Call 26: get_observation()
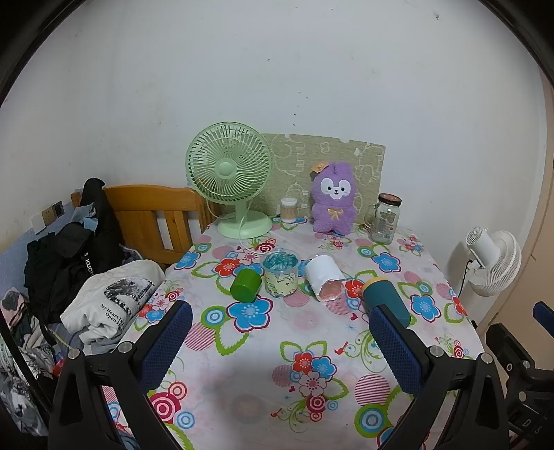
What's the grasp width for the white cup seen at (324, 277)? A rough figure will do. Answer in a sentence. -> The breadth of the white cup seen at (324, 277) is about 65 mm.
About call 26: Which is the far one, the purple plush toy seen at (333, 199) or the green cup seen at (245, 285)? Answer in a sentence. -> Of the purple plush toy seen at (333, 199) and the green cup seen at (245, 285), the one sitting further away is the purple plush toy.
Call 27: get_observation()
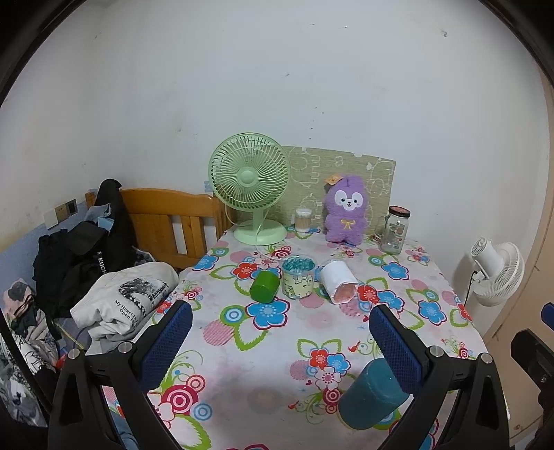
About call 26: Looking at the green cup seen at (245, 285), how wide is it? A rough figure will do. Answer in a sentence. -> The width across the green cup seen at (245, 285) works out to 52 mm.
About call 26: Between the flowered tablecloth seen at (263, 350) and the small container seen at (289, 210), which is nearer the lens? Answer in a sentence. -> Between the small container seen at (289, 210) and the flowered tablecloth seen at (263, 350), the one that comes first in depth is the flowered tablecloth.
